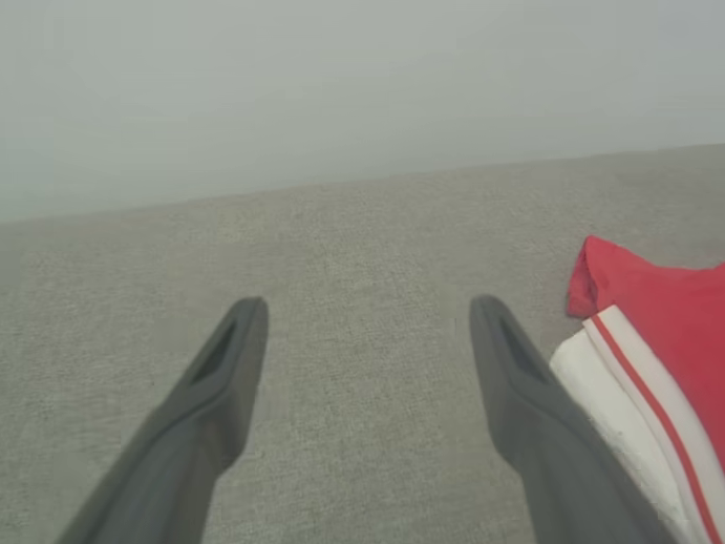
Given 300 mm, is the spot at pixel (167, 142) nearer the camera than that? no
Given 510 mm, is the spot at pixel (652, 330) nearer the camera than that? yes
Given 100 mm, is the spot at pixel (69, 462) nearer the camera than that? no
